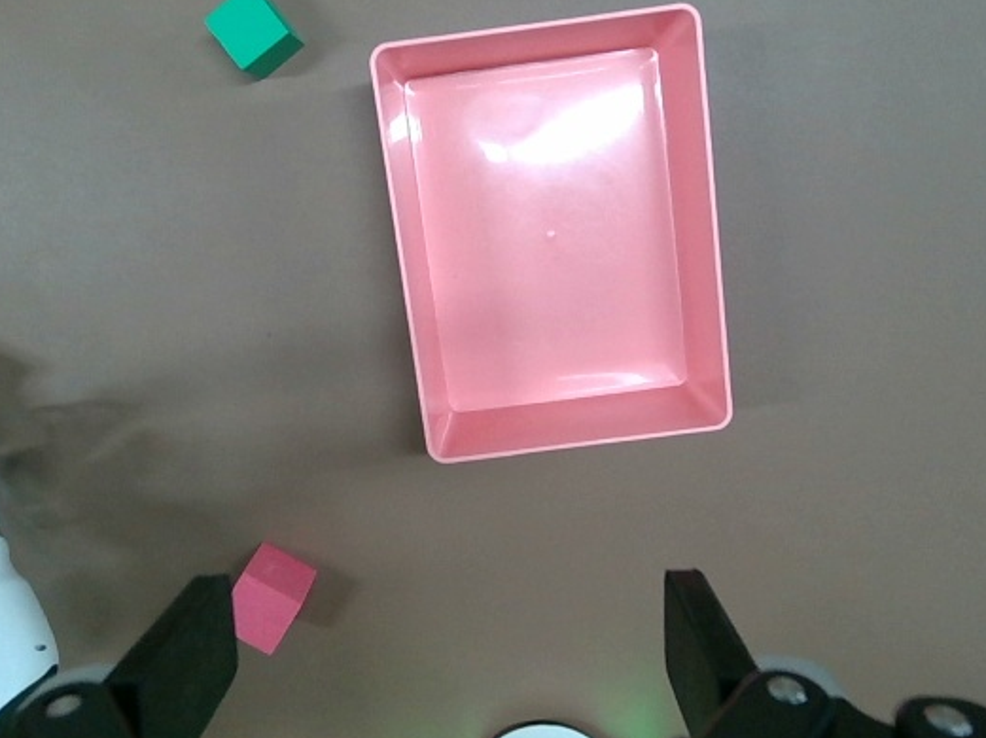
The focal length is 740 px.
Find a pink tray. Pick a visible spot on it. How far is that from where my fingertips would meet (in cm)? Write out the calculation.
Where the fingertips would meet: at (450, 581), depth ~ 16.4 cm
Pink tray: at (706, 199), depth ~ 55.9 cm
Forward = object depth - fingertip depth = 55.9 - 16.4 = 39.5 cm
Right of the fingertips ~ 17.0 cm
Down from the fingertips ~ -14.8 cm
Total distance = sqrt(forward**2 + right**2 + down**2) = sqrt(39.5**2 + 17.0**2 + (-14.8)**2) = 45.5 cm
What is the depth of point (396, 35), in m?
0.616
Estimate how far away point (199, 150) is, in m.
0.635
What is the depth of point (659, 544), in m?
0.697
